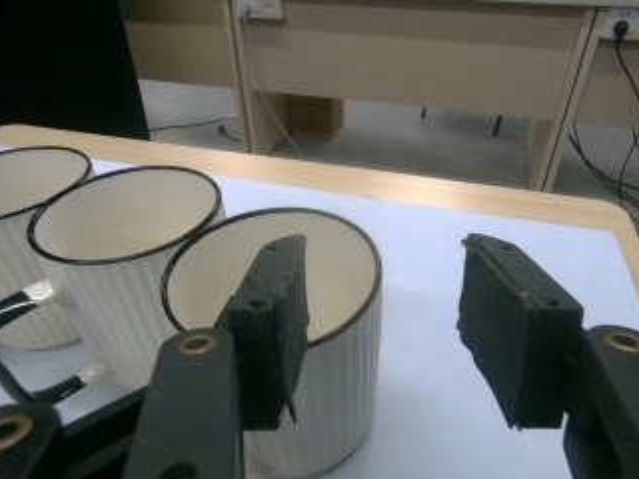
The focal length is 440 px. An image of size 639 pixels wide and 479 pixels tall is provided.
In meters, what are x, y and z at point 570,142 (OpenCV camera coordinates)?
(1.197, -0.463, 1.991)

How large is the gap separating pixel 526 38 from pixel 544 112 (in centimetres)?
26.3

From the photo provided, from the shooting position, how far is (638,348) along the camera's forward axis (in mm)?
61

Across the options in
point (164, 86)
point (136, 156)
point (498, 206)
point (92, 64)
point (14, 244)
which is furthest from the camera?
point (164, 86)

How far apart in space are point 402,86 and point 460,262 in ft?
4.496

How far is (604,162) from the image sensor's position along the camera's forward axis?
1856mm

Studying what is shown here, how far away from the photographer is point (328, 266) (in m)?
0.210

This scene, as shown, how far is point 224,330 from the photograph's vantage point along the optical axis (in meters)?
0.073

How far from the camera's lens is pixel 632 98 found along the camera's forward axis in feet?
4.291

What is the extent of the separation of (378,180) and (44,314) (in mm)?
326

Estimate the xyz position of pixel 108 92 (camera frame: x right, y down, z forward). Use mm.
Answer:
(-681, -477, 1451)

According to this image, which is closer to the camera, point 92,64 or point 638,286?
point 638,286

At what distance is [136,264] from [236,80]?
1.701 metres

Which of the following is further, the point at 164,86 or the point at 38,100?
the point at 164,86

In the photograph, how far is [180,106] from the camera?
2.597 meters

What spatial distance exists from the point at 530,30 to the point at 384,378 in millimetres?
1433

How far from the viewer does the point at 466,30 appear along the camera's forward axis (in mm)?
1369

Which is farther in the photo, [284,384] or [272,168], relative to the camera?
[272,168]

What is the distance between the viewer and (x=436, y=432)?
21.4 centimetres

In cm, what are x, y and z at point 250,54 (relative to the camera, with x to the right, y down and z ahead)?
(-26.0, -70.7, 167.8)

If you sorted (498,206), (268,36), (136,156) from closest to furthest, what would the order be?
(498,206), (136,156), (268,36)

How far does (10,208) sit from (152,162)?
251 millimetres

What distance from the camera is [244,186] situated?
42.7cm
